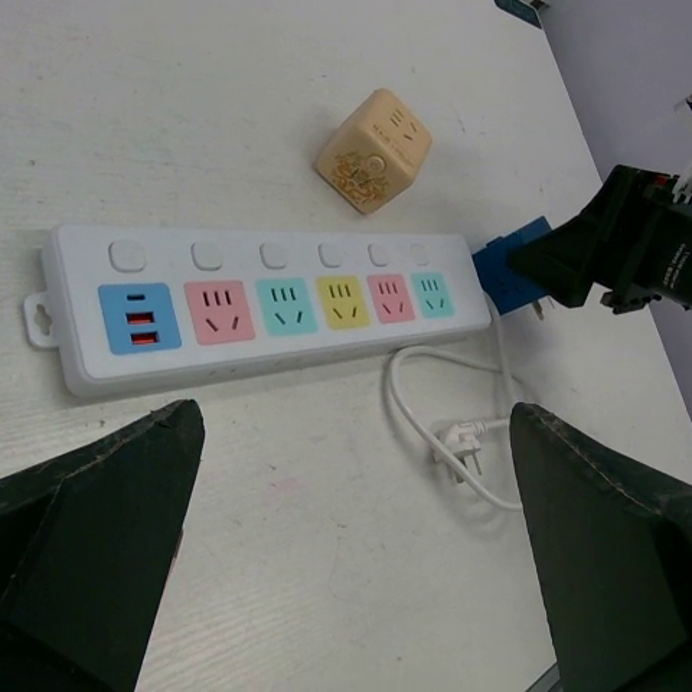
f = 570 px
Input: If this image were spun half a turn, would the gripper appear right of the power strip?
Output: no
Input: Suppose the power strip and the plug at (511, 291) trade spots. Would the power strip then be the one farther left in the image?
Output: no
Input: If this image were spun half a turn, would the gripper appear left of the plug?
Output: no
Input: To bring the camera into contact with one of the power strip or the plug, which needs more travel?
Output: the plug
